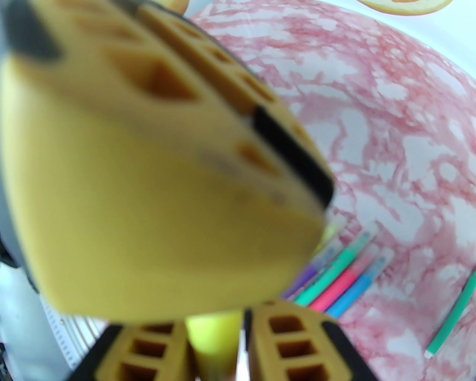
[request] Am I, at my fingertips, closer than 2 centimeters to the yellow pen at column 213, row 341?
[reply] nope
